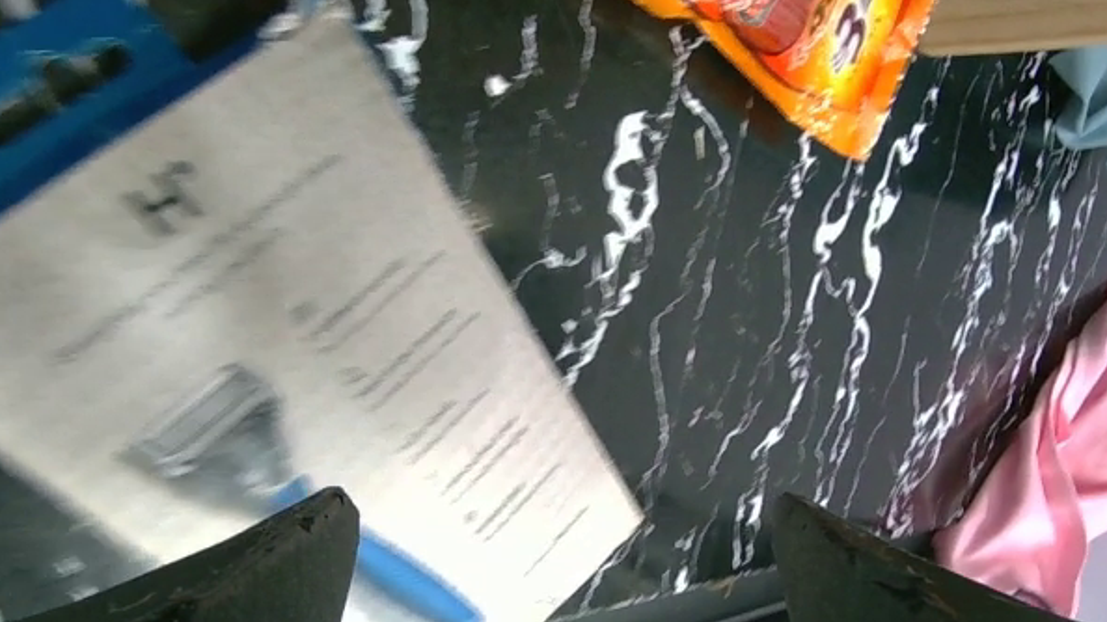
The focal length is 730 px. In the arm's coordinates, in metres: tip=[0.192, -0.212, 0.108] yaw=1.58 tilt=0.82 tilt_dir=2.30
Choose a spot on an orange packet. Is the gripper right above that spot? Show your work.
Orange packet: at (822, 36)
Going straight down, the gripper lands at: (421, 423)
Error right in the picture ≈ 0.167 m
Error up in the picture ≈ 0.109 m
Picture right, in the arm's axes = (cos(yaw), sin(yaw)) = (cos(1.58), sin(1.58)) = (-0.009, 1.000)
Picture up, in the arm's axes = (-sin(yaw), cos(yaw)) = (-1.000, -0.009)
Move = error right × picture right + error up × picture up = 0.167 × (-0.009, 1.000) + 0.109 × (-1.000, -0.009) = (-0.111, 0.166) m
Goal = tip + move = (0.192, -0.212) + (-0.111, 0.166) = (0.081, -0.046) m
Distance to move = √((-0.111)² + 0.166²) = 0.200 m
Lined up (within 0.02 m)? 0.200 ≥ 0.02, so no
